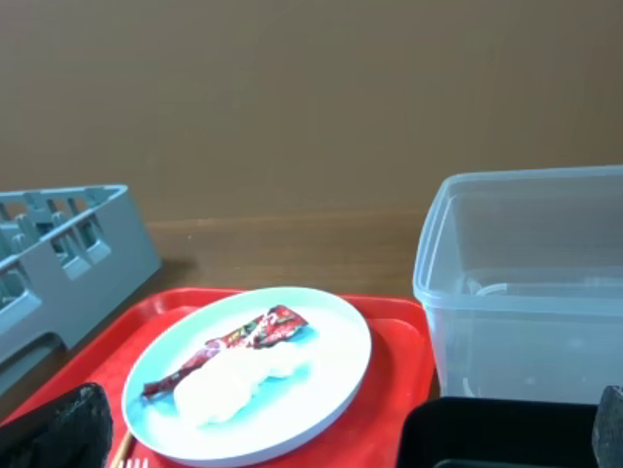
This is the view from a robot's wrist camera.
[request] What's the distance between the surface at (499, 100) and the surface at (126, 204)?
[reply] About 42.7 cm.
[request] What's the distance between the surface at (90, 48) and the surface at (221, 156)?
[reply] About 20.9 cm.
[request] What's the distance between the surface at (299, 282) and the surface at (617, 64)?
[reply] About 40.0 cm.
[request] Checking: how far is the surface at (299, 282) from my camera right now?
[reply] About 51.9 cm.
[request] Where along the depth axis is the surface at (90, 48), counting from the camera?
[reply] About 65.6 cm.
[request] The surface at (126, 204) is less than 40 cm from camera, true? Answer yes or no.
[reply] No.
